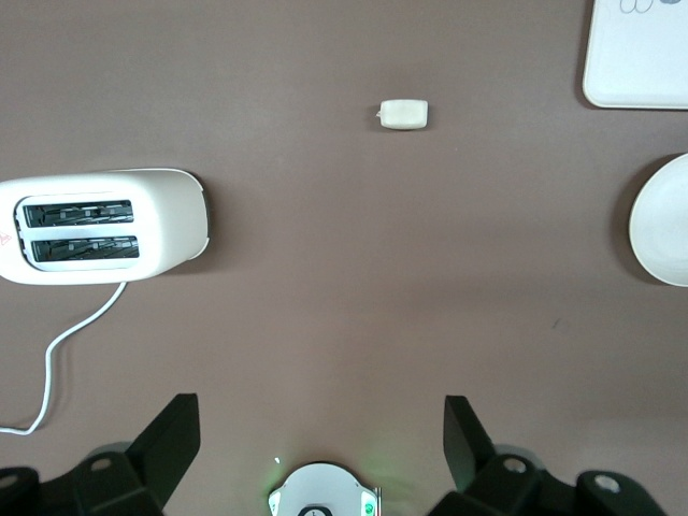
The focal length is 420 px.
Point to a cream toaster, then give the depth in centimetres. <103, 226>, 49 centimetres
The spot at pixel <220, 289>: more than 30 centimetres from the lens or not? Reply YES or NO. YES
How far away does the plate located at <665, 223> sit from the point where this was shot? In centimetres, please. 61
